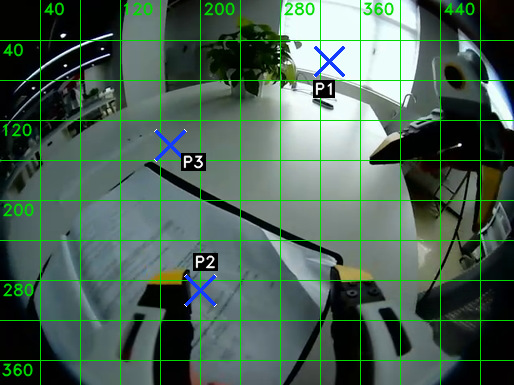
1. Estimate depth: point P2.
approx. 11.2 cm
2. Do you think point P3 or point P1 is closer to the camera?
point P3
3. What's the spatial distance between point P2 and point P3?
approx. 27.7 cm
